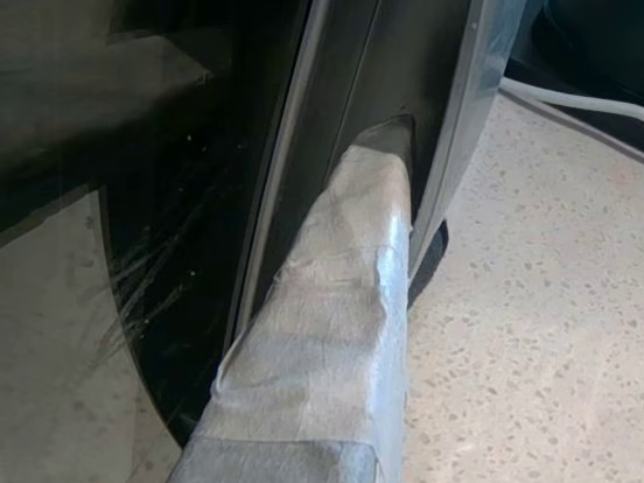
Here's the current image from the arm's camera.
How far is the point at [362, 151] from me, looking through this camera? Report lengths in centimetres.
The camera is 12.6 centimetres from the point at [362, 151].
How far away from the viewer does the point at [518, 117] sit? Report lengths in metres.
It's 0.452 metres away.
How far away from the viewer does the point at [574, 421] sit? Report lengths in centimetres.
That's 31.3 centimetres.
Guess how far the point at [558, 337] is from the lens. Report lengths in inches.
I'd say 13.5 inches.
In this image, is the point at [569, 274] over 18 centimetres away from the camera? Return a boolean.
True
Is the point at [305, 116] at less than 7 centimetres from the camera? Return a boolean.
False
